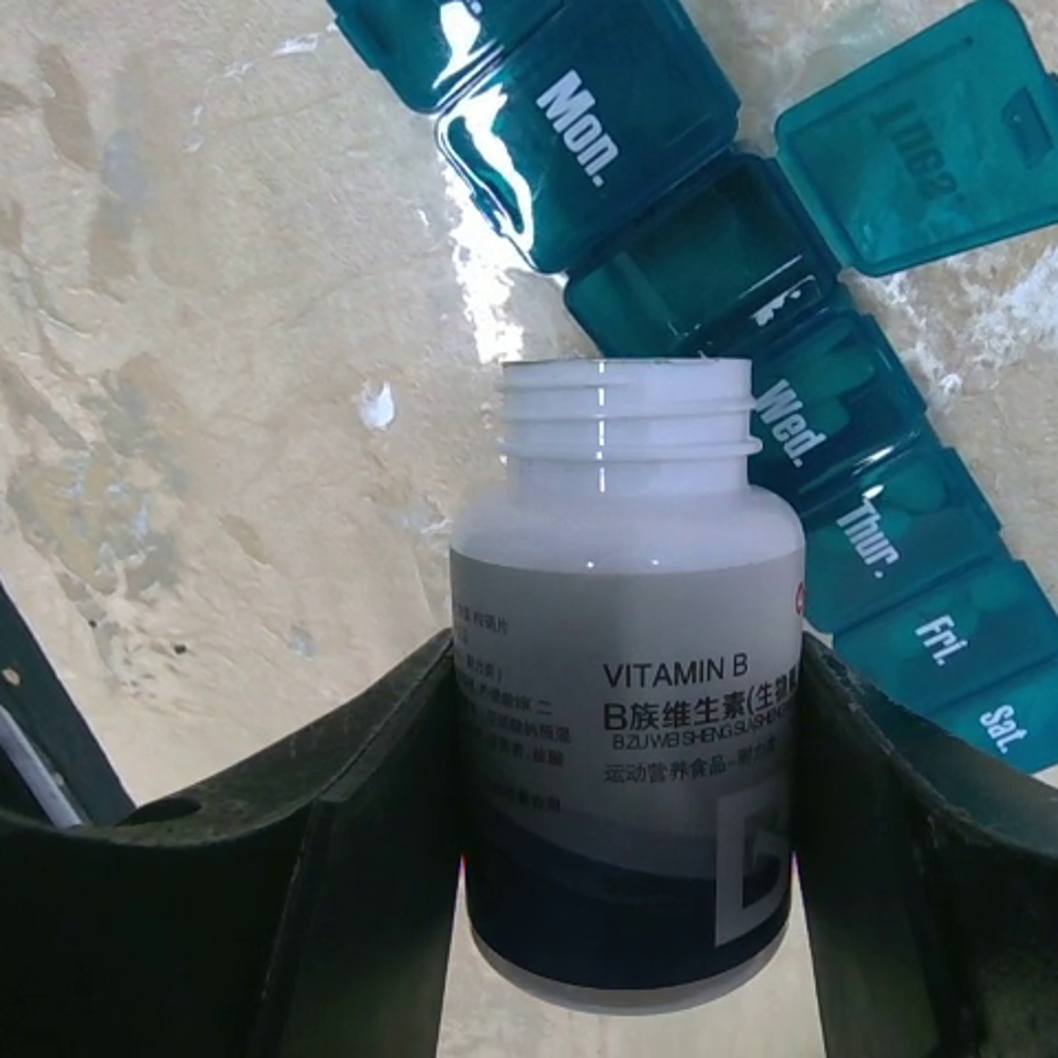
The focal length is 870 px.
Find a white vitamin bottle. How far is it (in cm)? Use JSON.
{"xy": [629, 578], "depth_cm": 10.0}
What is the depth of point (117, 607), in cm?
21.1
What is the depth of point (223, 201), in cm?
15.7
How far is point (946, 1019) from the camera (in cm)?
7.4
